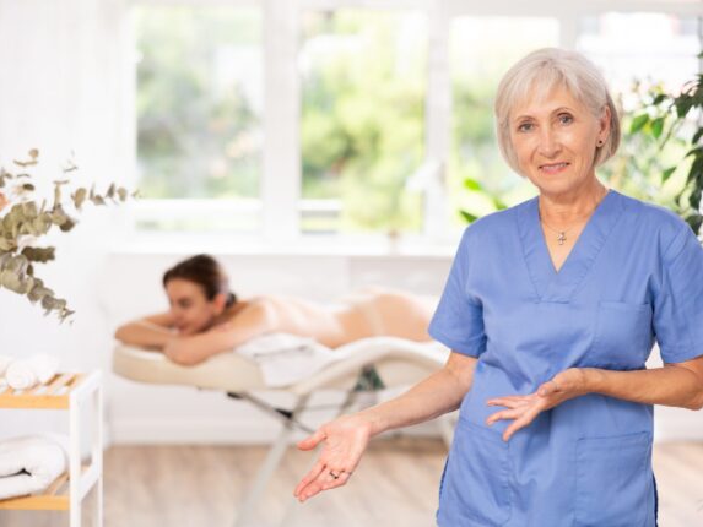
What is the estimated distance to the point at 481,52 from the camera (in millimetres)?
5007

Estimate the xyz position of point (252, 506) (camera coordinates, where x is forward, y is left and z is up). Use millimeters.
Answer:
(3553, 311, -761)

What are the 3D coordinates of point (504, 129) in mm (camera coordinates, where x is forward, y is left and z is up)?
(1568, -211, 185)

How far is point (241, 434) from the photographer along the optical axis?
4.88m

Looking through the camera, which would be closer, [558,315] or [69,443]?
[558,315]

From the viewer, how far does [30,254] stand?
2282mm

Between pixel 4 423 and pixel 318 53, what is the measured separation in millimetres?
2232

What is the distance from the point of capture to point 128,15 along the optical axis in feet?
16.2

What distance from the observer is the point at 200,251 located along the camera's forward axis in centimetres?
492

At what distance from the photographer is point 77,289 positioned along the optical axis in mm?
4315

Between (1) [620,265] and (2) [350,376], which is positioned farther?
(2) [350,376]

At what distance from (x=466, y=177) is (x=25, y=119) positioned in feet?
6.90

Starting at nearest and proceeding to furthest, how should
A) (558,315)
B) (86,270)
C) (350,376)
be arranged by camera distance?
(558,315), (350,376), (86,270)

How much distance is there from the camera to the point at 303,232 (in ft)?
16.8

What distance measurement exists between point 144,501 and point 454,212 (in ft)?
6.63

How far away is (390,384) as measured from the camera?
11.2 feet

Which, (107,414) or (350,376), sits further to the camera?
(107,414)

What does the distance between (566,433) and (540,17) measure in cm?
377

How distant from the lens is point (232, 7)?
497cm

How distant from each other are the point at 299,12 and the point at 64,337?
1.80 m

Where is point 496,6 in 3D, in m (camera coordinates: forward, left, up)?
(4.98, -0.63, 1.12)

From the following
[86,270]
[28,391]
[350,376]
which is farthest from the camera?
[86,270]

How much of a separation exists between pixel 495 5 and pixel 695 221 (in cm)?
274
